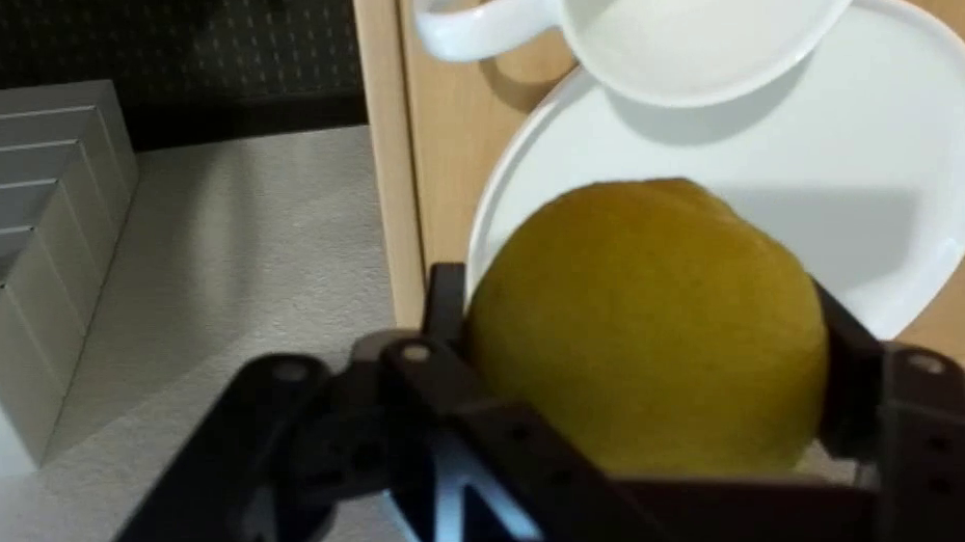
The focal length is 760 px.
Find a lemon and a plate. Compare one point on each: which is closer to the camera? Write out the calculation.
Lemon: at (647, 324), depth ≈ 12.6 cm
Plate: at (850, 153), depth ≈ 37.3 cm
Depths: 12.6 < 37.3
Answer: lemon
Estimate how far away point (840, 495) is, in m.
0.10
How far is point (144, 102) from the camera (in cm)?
107.4
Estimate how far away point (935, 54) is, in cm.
34.2
